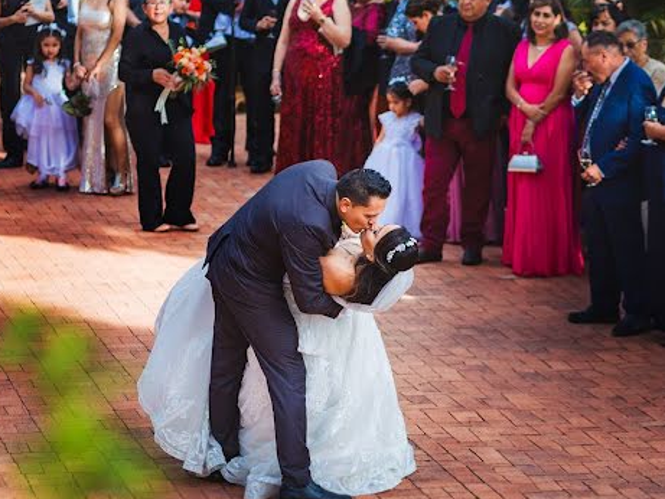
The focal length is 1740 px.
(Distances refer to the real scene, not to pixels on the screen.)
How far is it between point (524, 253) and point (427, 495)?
4988 mm

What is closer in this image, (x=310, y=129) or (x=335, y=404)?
(x=335, y=404)

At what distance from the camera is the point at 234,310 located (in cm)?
725

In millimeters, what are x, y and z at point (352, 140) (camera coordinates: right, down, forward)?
(171, -923, 14745)

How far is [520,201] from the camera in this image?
1235 cm

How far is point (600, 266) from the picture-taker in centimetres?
1092

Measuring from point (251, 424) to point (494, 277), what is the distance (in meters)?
4.98

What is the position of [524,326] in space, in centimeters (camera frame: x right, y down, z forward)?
(120, 48, 1092)

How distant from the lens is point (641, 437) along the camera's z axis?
8605mm

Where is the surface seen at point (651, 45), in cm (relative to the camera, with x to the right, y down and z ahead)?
(290, -186, 1588)

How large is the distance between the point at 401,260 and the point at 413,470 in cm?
148

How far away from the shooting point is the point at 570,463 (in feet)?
26.6

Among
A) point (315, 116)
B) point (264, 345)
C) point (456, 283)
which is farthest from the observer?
point (315, 116)

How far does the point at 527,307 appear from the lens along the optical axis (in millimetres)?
11445

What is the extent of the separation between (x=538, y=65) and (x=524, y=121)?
49 cm

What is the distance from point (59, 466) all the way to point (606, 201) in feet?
27.9

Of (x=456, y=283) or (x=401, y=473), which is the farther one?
(x=456, y=283)

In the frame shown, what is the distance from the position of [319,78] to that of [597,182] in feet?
15.1

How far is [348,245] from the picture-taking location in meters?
6.99

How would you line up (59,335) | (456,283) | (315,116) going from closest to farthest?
(59,335) < (456,283) < (315,116)

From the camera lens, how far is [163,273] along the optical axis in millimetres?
12038

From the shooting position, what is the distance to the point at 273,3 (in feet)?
53.3

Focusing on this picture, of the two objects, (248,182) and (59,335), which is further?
(248,182)
